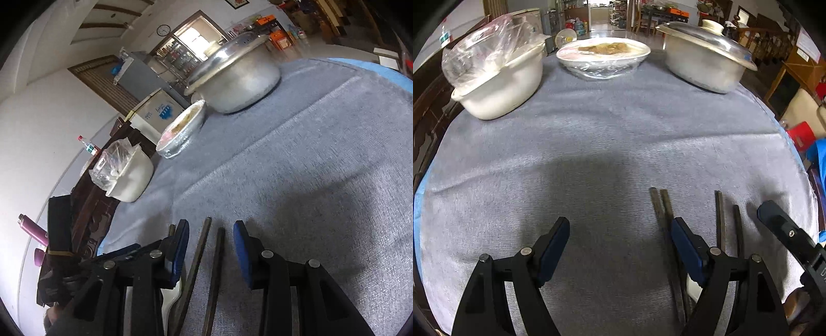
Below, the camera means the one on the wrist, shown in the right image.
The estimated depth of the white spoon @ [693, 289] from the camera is 0.100m.
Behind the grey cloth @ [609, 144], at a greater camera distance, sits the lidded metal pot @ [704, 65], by 0.027m.
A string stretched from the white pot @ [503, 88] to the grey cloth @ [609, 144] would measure 0.178m.
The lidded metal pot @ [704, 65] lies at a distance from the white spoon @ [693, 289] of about 0.319m.
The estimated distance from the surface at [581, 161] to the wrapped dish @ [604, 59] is 0.191m.
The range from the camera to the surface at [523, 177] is 0.146m.
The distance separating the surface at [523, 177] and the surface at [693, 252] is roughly 0.165m.
